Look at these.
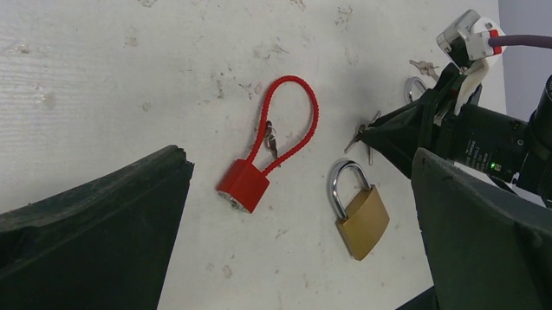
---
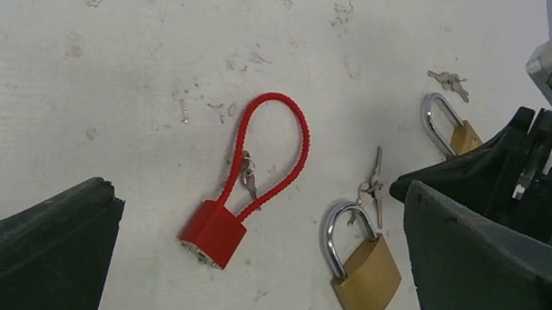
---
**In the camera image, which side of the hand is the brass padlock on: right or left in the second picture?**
right

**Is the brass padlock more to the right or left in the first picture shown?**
right

